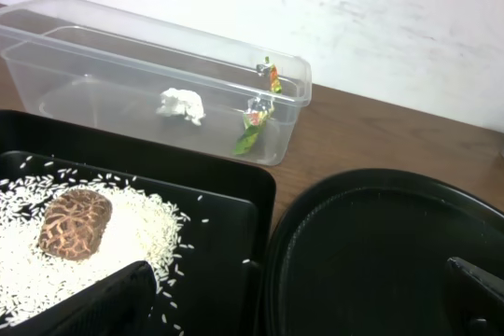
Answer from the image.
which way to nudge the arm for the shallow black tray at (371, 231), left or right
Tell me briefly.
From what I can see, right.
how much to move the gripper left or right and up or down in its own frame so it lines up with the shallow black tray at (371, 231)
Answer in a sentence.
Shift 8.1 cm right and 13.5 cm down.
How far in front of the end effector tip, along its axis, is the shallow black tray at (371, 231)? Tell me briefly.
19.5 cm more.
